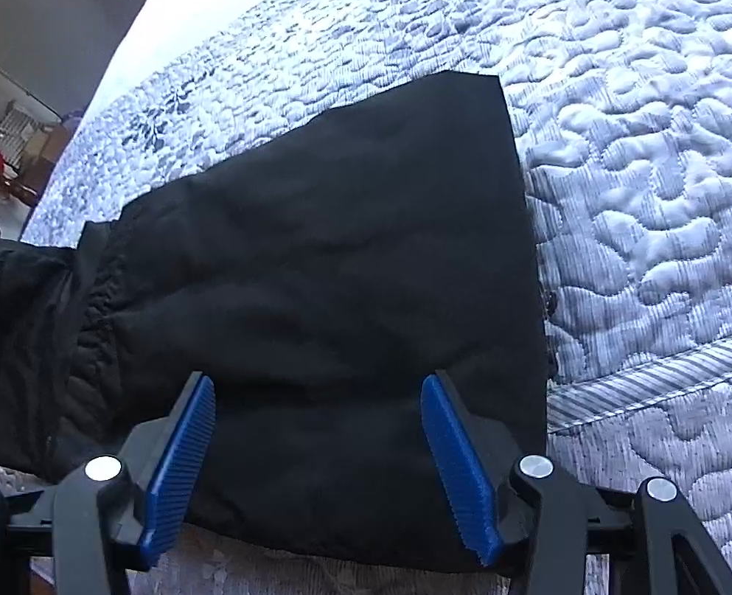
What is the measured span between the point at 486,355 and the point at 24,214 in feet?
8.352

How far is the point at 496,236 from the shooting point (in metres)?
0.168

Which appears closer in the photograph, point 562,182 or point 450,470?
point 450,470

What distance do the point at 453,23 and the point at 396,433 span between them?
0.291m

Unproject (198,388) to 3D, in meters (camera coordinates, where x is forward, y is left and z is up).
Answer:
(0.108, 0.042, -0.024)

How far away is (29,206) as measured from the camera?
1856mm

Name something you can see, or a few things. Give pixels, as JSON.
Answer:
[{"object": "quilted bed", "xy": [723, 130]}]

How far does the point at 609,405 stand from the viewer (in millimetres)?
161

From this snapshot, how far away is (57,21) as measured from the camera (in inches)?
64.88

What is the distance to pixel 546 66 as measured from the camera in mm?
225

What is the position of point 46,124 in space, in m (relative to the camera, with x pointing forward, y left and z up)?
(1.991, 1.826, 0.980)

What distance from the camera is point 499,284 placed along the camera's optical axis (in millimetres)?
161

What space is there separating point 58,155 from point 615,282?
2617 mm

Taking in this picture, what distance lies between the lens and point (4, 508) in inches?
2.28

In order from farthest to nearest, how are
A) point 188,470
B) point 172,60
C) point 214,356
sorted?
1. point 172,60
2. point 214,356
3. point 188,470

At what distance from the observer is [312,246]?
19.1 centimetres

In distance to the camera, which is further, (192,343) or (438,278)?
(192,343)

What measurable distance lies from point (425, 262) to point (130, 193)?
424 millimetres
